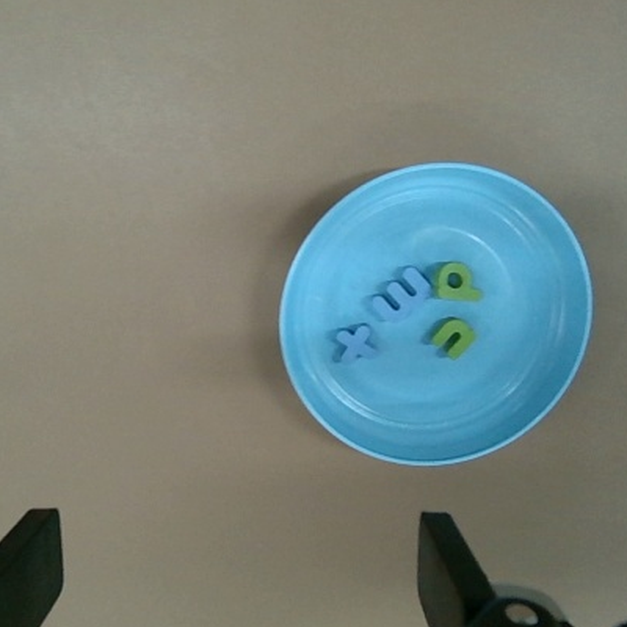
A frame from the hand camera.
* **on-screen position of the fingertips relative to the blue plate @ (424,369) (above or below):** below
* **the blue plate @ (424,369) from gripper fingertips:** 0.277 m
